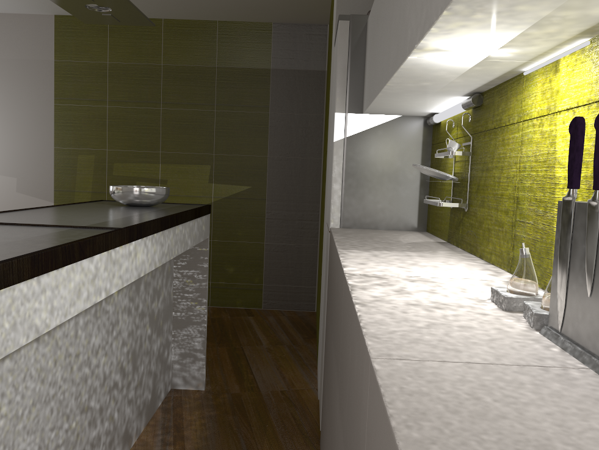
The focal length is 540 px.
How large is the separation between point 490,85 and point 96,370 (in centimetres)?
177

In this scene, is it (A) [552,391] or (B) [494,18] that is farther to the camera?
(B) [494,18]

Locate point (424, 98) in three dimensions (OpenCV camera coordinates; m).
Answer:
(0.46, -0.47, 1.98)

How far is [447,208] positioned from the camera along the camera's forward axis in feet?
7.25

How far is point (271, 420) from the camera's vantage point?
9.67 feet

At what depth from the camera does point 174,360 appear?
330 centimetres

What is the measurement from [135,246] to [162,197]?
99 cm

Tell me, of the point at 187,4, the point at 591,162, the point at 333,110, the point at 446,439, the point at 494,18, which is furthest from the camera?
the point at 187,4

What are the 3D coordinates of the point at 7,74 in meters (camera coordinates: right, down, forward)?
(-2.82, -1.45, 5.21)

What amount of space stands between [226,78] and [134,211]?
2963mm

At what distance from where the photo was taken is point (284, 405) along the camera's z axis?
124 inches

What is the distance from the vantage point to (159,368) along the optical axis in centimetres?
304

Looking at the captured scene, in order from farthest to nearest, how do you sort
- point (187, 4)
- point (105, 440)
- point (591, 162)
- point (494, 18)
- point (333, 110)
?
point (187, 4)
point (333, 110)
point (105, 440)
point (591, 162)
point (494, 18)

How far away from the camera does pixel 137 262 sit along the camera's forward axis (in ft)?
6.29

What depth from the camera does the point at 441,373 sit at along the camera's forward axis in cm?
69

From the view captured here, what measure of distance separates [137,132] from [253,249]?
5.24ft

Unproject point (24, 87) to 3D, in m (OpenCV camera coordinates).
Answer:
(-2.65, -1.32, 5.22)

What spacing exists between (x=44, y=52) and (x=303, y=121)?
101 inches

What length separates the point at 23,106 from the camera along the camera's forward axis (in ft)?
17.2

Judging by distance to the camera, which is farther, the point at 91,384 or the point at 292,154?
the point at 292,154

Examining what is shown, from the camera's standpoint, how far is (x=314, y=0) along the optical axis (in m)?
4.42

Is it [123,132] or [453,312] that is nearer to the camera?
[453,312]

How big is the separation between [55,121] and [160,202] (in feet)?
9.80
